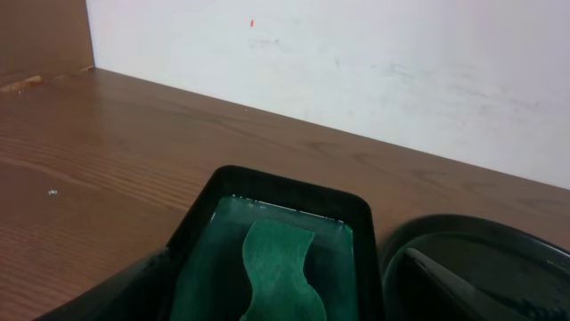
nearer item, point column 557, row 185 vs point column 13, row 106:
Point column 13, row 106.
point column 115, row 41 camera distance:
60.8 cm.
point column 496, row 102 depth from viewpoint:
52.0 cm.
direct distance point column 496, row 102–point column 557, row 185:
23.2 cm.
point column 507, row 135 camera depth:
54.7 cm.
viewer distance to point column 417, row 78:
52.6 cm.
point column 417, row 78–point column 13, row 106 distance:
67.4 cm.
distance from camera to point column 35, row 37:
51.3 cm.
